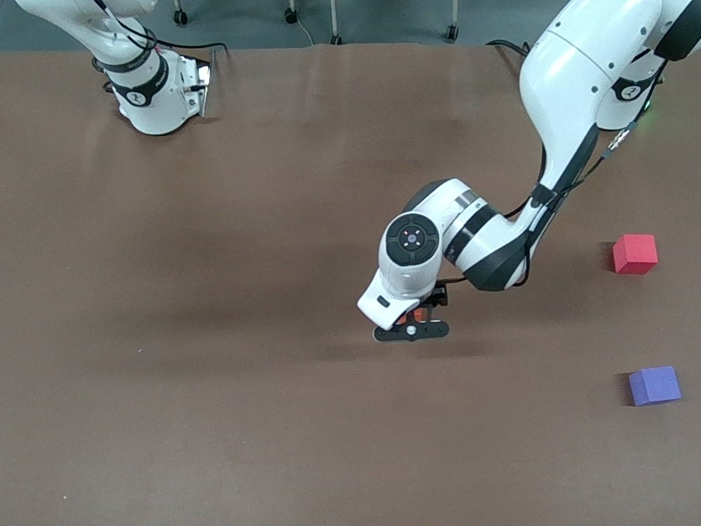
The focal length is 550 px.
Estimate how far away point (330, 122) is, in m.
1.291
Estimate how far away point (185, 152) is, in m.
1.277
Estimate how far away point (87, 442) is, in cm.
105.0
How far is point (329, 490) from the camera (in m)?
1.012
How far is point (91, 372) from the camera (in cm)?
109.8
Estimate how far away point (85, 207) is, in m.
1.233
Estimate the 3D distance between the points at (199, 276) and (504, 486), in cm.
73.9
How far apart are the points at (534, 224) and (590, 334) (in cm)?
47.4
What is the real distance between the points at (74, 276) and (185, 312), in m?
0.259
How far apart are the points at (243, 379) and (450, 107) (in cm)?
77.3
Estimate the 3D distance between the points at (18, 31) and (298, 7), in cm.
127.1
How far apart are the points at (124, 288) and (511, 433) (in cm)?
83.8
